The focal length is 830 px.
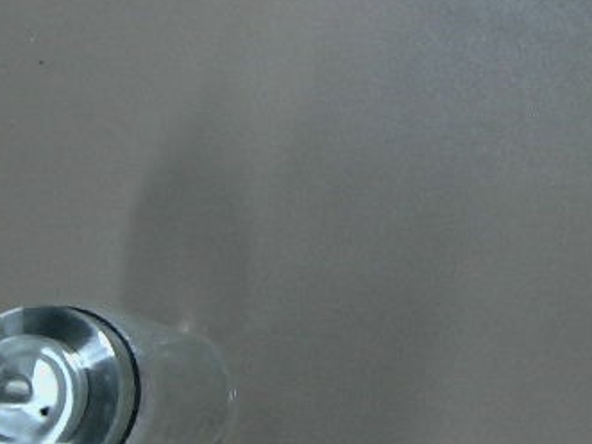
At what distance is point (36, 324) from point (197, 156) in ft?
0.619

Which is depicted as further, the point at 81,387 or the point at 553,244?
the point at 553,244

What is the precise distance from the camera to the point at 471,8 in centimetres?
42.4

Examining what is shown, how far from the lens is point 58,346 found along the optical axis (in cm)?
24.2

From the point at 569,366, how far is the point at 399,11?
0.653ft

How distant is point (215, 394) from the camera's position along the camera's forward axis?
363 millimetres

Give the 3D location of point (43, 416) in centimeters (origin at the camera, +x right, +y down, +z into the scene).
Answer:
(-6.8, 5.2, 23.8)

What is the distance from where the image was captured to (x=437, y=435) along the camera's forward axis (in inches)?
15.44

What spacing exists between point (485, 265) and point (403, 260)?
1.60 inches

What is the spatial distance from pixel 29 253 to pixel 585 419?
0.280m

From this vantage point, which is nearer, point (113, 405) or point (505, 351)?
point (113, 405)

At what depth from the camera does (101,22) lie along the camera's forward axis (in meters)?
0.442

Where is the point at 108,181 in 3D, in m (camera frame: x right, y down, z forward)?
(-0.093, -0.021, 0.427)

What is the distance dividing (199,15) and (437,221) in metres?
0.165

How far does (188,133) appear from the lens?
427mm

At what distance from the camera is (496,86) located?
415 mm

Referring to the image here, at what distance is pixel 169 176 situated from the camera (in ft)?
1.393

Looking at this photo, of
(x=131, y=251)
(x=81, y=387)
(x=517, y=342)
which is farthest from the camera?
(x=131, y=251)

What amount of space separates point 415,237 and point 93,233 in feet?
0.522

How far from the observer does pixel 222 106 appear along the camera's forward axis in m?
0.428

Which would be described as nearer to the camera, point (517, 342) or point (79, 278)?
point (517, 342)

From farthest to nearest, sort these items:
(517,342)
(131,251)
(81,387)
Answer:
1. (131,251)
2. (517,342)
3. (81,387)

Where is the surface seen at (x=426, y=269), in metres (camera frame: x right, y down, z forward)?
(0.064, 0.023, 0.405)
